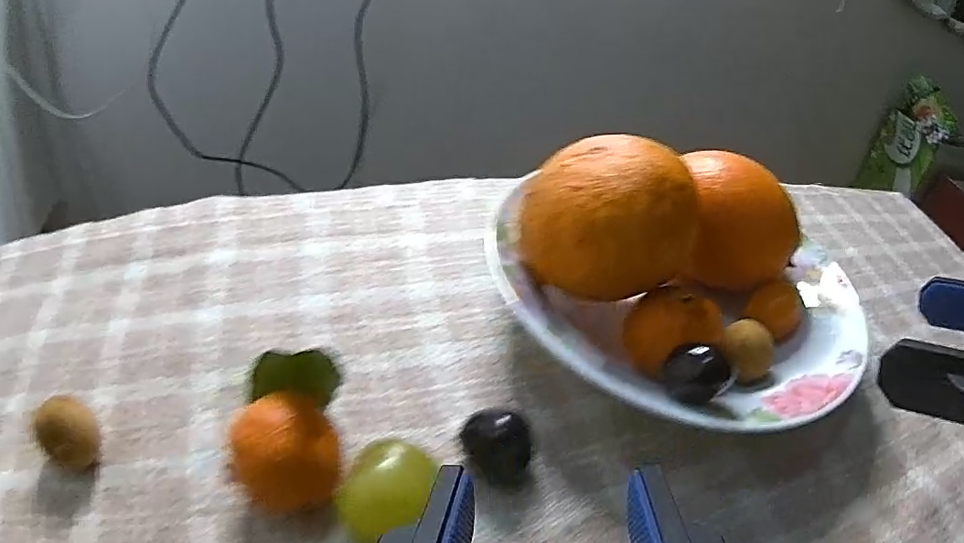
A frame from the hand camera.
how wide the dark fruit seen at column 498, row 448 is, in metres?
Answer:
0.023 m
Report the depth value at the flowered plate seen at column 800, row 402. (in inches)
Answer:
7.7 in
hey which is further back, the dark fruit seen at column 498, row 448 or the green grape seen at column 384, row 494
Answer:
the dark fruit
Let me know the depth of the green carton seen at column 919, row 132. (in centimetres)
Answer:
71.8 cm
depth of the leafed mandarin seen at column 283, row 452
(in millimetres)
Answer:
143 mm
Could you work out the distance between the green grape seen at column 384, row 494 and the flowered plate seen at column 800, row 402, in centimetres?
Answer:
14.9 cm
